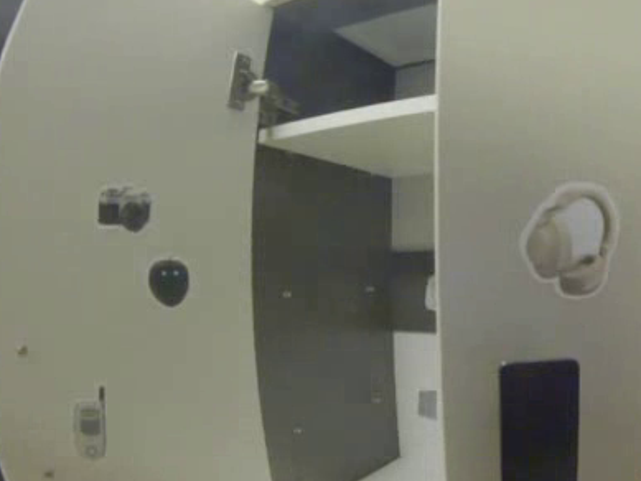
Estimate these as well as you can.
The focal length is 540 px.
Work out how far the spot at pixel (386, 417) is from the spot at pixel (305, 450).
[A] 190 mm
[B] 397 mm
[C] 91 mm
[D] 44 mm
[A] 190 mm

Work out how far the spot at pixel (318, 60) is from the spot at pixel (307, 310).
[A] 234 mm
[B] 470 mm
[C] 332 mm
[C] 332 mm

Work out how far the spot at pixel (628, 259) is from the spot at pixel (112, 331).
[A] 217 mm
[B] 363 mm
[B] 363 mm

How far is the spot at pixel (386, 417) from me, looking through this camera?
[A] 731 mm
[B] 1340 mm
[A] 731 mm

How far is the spot at pixel (112, 331) from where the picture was taken?
[A] 200 mm
[B] 392 mm
[B] 392 mm

Which one is closer to the lens, the spot at pixel (360, 295) or the spot at pixel (318, 60), in this image?
[A] the spot at pixel (360, 295)
[B] the spot at pixel (318, 60)
[B] the spot at pixel (318, 60)

Depth of the spot at pixel (305, 450) minus depth of the spot at pixel (628, 259)?
[A] 70 mm
[B] 377 mm
[C] 122 mm
[D] 215 mm
[B] 377 mm

What's the depth of the spot at pixel (307, 310) in this frame?
[A] 611 mm
[B] 1142 mm
[C] 2133 mm
[D] 327 mm
[A] 611 mm

